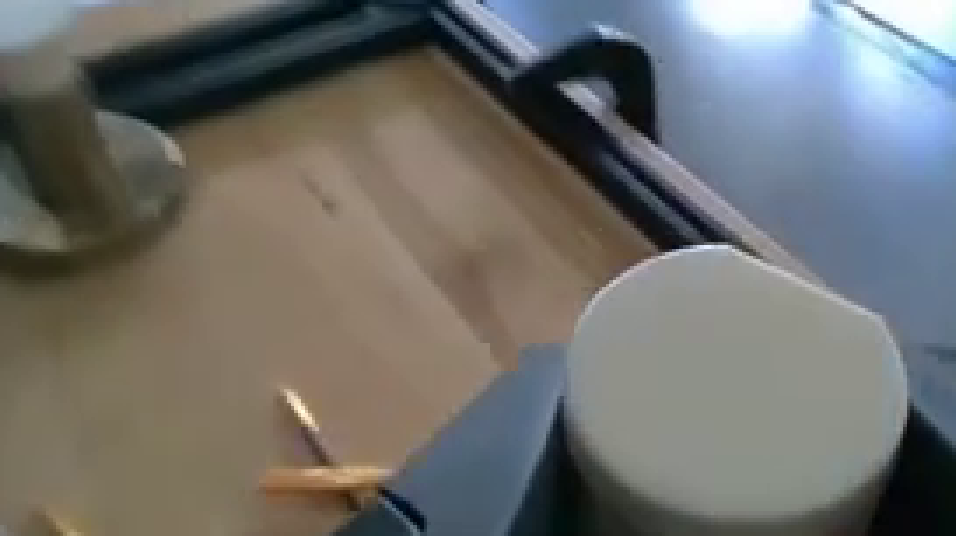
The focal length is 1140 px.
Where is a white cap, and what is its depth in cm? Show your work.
Position in the image: (737, 369)
Endpoints: (567, 400), (873, 502)
Span in pixels = √((873 − 567)² + (502 − 400)²) = 323 px
Physical span ≈ 2.3 cm
Depth = focal length × physical span / span in pixels = 1140 × 2.3 / 323 = 8.1 cm
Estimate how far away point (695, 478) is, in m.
0.08
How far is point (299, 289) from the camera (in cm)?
51.1
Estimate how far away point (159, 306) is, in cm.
50.3
